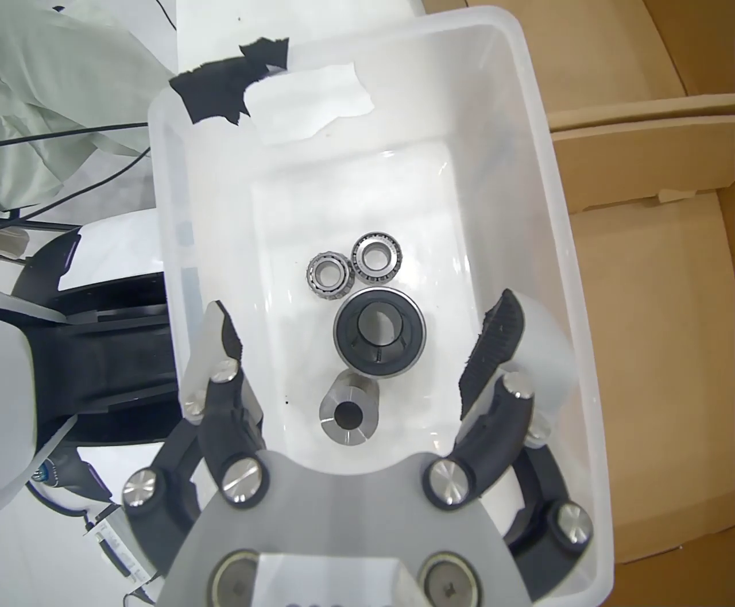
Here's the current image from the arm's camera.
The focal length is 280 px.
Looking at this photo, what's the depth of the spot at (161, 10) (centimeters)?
89.9
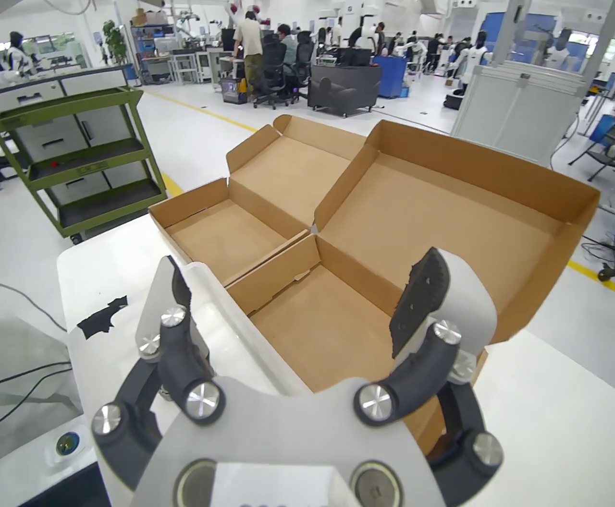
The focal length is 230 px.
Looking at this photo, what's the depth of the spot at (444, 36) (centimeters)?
467.3
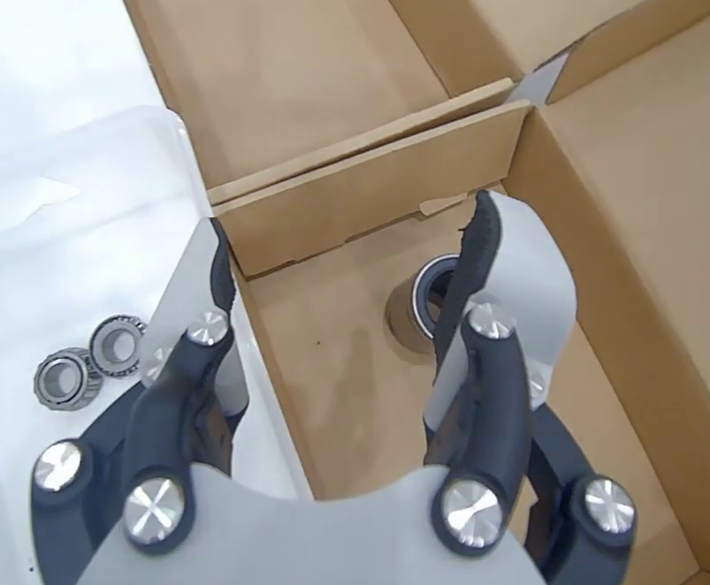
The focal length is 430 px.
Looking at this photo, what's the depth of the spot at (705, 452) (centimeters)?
24.3
